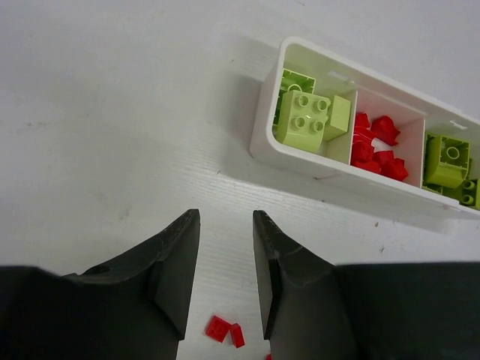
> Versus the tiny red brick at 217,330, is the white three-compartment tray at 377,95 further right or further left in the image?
right
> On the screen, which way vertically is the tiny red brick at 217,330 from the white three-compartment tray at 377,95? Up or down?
down
